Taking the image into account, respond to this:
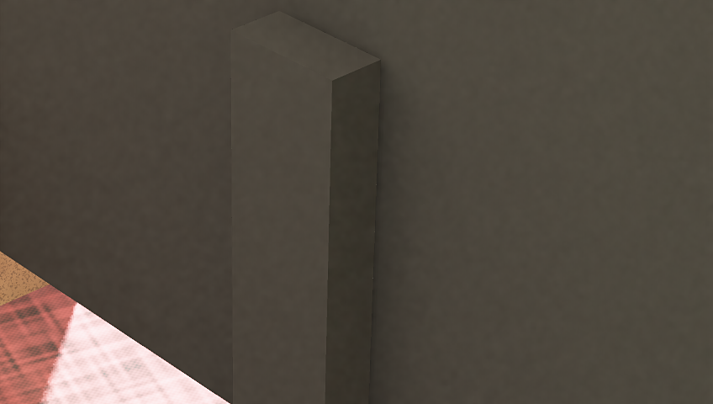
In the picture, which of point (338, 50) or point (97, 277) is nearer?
point (338, 50)

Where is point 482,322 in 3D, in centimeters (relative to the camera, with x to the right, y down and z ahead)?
(4.7, 4.5, 77.0)

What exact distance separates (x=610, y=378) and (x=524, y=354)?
0.136 ft

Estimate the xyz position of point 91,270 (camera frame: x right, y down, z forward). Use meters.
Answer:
(-0.124, 0.032, 0.961)

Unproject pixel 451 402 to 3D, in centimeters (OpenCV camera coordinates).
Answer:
(3.7, 7.8, 80.0)

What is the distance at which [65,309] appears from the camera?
43.64 inches

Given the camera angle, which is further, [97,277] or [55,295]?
[55,295]

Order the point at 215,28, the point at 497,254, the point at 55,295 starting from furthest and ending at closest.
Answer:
the point at 55,295 → the point at 215,28 → the point at 497,254

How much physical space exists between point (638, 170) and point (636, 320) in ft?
0.19

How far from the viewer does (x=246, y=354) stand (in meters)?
0.84

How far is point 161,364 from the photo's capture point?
106.7 centimetres

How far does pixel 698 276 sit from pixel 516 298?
0.293ft

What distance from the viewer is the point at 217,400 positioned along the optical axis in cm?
104.2

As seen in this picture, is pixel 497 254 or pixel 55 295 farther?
pixel 55 295

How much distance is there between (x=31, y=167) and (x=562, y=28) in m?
0.36

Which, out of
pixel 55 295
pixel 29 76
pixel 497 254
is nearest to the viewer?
pixel 497 254

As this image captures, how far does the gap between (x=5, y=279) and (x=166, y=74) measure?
28.3 centimetres

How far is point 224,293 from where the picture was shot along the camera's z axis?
0.89 m

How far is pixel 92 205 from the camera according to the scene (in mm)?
941

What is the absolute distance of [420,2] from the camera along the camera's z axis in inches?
28.81

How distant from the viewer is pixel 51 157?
951 millimetres

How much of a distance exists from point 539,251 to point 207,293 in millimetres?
211

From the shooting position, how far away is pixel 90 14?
2.909 feet
